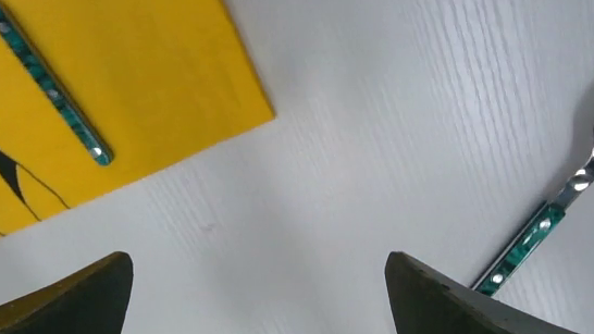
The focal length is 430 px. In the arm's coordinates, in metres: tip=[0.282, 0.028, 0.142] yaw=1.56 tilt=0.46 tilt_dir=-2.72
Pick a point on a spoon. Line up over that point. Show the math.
Spoon: pixel (545, 218)
Where the gripper would land: (304, 138)
Error right in the image ≈ 0.148 m
Error up in the image ≈ -0.036 m
Image right, in the arm's axes = (cos(yaw), sin(yaw)) = (cos(1.56), sin(1.56)) = (0.011, 1.000)
Image up, in the arm's axes = (-sin(yaw), cos(yaw)) = (-1.000, 0.011)
Move = error right × image right + error up × image up = 0.148 × (0.011, 1.000) + (-0.036) × (-1.000, 0.011) = (0.038, 0.148) m
Target = tip + move = (0.282, 0.028) + (0.038, 0.148) = (0.320, 0.176) m
Length of the move = √(0.038² + 0.148²) = 0.153 m
Lined up before moving (within 0.02 m)? 0.153 ≥ 0.02, so no
